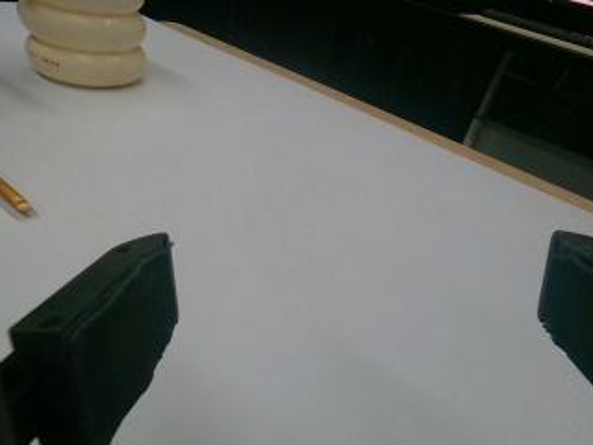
How far is pixel (408, 351) from where the picture was taken in centimeters?
Answer: 20.2 cm.
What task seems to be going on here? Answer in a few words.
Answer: Unclear; the gripper is open and empty
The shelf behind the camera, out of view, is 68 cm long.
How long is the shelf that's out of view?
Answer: The shelf is 68 cm long.
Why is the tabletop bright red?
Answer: It isn't red; it's white.
How far is the point at (88, 36) from where the picture was taken in centimeters?
Answer: 36.2 cm.
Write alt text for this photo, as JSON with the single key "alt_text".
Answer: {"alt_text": "Two dark gripper fingers open over a mostly empty white tabletop, with a ringed cream object near the back."}
